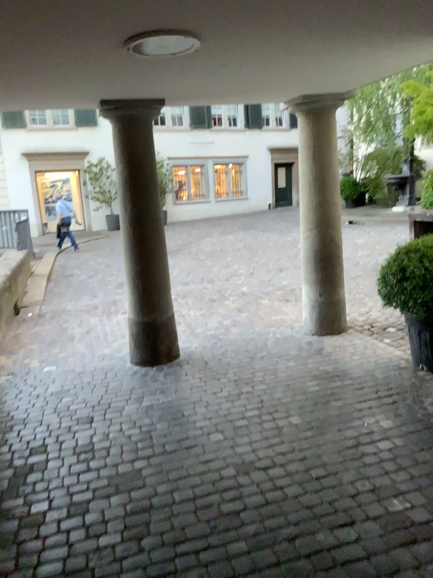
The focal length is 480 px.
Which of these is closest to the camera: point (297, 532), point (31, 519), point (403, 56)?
point (297, 532)

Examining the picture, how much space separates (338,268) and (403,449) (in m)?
2.23

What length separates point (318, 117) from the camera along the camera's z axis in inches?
167

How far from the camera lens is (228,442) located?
111 inches

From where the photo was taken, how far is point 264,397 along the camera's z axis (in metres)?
3.40

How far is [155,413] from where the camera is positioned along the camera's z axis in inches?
130

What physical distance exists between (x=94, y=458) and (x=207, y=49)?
7.54ft

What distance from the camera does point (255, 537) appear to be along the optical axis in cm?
202

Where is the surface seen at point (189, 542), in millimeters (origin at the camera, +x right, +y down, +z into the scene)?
(-110, 1092, 2025)

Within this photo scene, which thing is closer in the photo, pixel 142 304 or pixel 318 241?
pixel 142 304

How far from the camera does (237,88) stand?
3281 mm

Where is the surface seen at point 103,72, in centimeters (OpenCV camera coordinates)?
(-62, -117, 266)

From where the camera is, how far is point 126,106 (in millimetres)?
3629

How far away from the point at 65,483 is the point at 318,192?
318cm

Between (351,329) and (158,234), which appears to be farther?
(351,329)

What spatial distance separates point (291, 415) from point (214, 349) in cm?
156

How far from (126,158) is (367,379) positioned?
255 cm

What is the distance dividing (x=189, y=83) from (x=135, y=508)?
2.45 meters

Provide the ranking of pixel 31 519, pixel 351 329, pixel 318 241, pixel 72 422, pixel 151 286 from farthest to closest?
pixel 351 329, pixel 318 241, pixel 151 286, pixel 72 422, pixel 31 519

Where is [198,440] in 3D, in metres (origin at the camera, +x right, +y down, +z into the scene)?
(-0.10, 0.95, 2.88)

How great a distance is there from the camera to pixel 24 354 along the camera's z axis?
4852 mm

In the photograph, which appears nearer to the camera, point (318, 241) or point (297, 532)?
point (297, 532)

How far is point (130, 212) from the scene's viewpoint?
3979 mm
